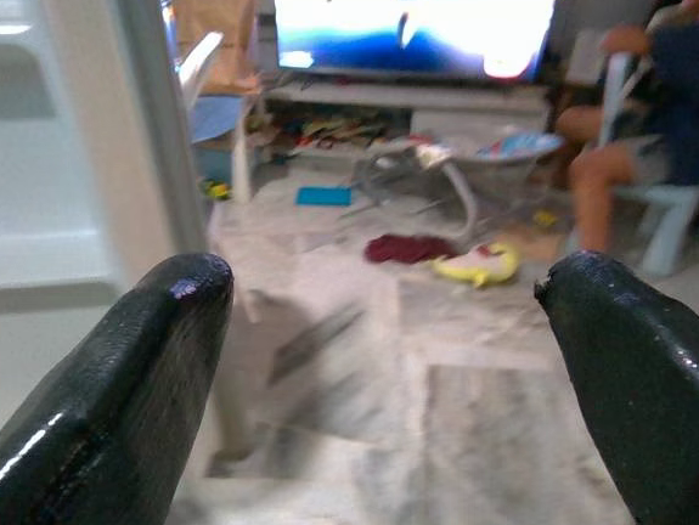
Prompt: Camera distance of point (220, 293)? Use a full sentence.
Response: Along the camera's viewing axis, point (220, 293) is 97 millimetres out.

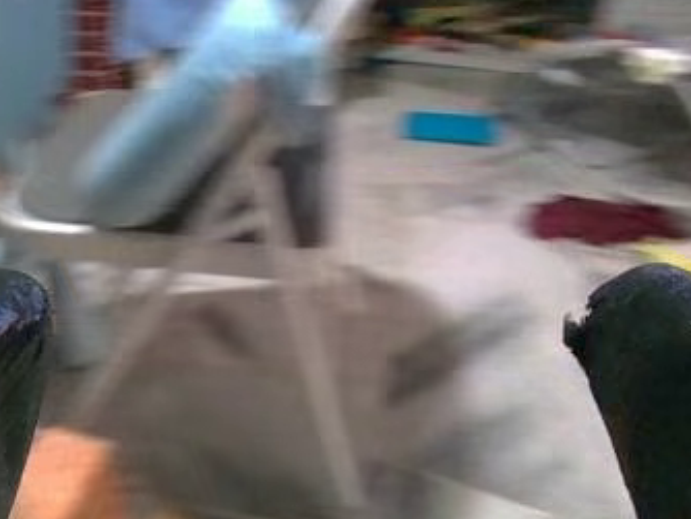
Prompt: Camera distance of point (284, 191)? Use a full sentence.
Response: Along the camera's viewing axis, point (284, 191) is 942 millimetres out.

